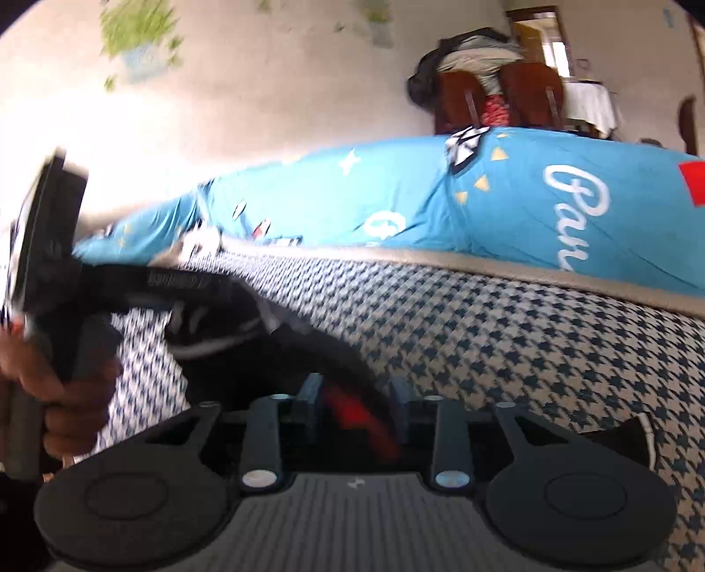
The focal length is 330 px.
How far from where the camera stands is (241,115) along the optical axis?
107.4cm

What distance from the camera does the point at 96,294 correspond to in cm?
13.2

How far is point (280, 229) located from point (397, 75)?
1.408 metres

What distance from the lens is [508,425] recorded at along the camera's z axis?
2.82 inches

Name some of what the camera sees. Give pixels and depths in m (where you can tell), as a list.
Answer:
- houndstooth cloth (484, 334): 0.296 m
- dark garment (305, 352)

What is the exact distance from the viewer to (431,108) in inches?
61.54

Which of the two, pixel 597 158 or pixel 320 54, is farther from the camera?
pixel 320 54

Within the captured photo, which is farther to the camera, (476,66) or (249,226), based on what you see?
(476,66)

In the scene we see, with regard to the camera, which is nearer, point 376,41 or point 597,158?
point 597,158

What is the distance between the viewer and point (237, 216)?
74.1cm

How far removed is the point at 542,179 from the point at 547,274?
0.116 metres

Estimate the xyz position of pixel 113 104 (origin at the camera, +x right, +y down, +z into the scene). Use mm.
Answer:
(-851, -709, 748)

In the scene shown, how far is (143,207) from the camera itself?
956 mm

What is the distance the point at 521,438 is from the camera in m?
0.065

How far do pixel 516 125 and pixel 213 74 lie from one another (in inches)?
55.08

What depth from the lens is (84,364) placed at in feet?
0.469

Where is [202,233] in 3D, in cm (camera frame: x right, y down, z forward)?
(-39.3, -18.6, 76.5)

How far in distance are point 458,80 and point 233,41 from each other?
3.510ft
